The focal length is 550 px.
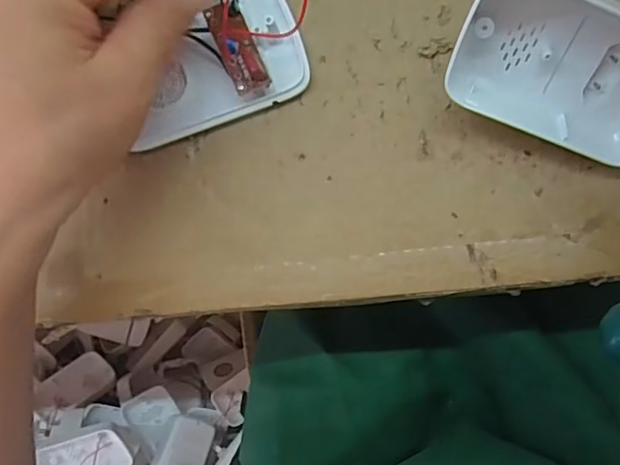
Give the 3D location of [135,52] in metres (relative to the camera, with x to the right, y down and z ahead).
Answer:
(-0.060, -0.064, 0.222)

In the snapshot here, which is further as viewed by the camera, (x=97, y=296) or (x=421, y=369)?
(x=421, y=369)

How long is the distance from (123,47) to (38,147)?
0.153 feet

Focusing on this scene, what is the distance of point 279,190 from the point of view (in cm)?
27.3

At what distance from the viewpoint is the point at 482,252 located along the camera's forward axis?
0.826 feet

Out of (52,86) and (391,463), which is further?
(391,463)

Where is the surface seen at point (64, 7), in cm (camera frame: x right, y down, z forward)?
(-7.6, -7.2, 20.4)

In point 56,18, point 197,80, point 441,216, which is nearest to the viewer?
point 56,18

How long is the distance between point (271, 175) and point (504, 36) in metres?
0.124

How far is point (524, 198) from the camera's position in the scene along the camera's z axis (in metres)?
0.252

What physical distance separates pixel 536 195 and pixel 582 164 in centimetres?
2.7

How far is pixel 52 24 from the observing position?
0.666 feet

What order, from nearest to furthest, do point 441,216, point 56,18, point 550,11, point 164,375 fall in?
point 56,18
point 550,11
point 441,216
point 164,375

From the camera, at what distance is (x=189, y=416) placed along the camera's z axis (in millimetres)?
710

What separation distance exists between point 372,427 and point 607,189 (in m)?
0.250

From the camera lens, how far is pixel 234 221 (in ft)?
0.907

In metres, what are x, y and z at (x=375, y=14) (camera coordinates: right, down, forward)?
(0.033, -0.105, 0.275)

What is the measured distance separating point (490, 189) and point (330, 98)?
0.088 metres

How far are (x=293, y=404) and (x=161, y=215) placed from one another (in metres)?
0.199

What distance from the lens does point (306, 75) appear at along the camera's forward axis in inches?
10.68

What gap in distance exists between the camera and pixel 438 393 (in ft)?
1.393

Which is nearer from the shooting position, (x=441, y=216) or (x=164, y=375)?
(x=441, y=216)

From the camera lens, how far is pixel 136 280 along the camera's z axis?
28.3cm
